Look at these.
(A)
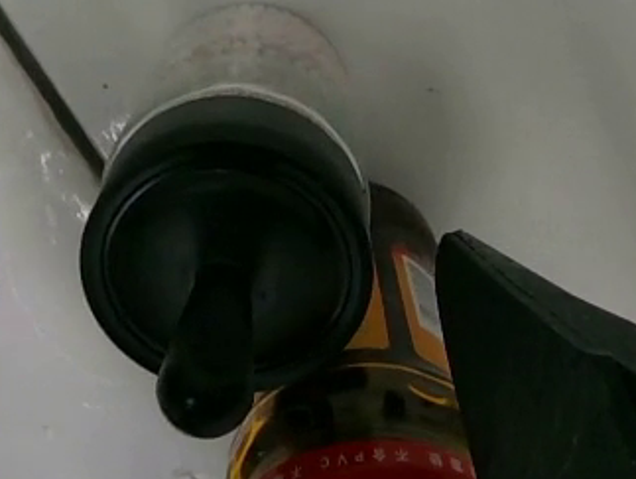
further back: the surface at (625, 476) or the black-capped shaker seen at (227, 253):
black-capped shaker seen at (227, 253)
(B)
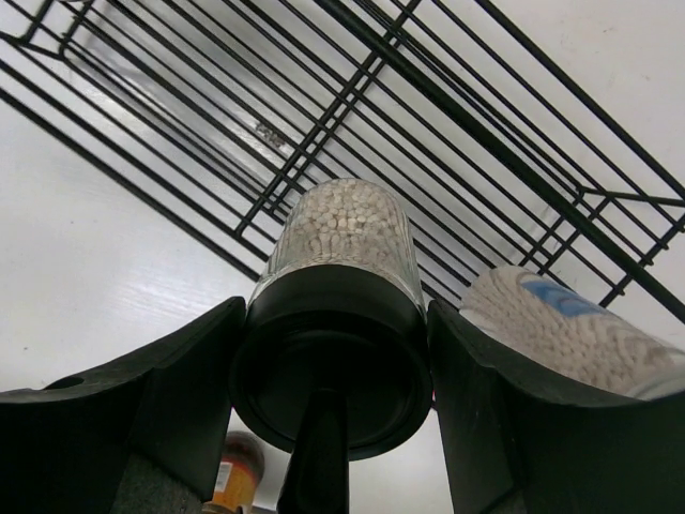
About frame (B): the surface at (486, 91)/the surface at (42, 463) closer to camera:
surface at (42, 463)
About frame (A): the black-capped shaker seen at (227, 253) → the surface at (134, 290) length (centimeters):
2
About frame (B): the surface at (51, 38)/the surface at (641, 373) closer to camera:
surface at (641, 373)
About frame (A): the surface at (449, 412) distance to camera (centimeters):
17
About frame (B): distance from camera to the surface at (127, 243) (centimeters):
39
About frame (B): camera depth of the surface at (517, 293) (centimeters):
21
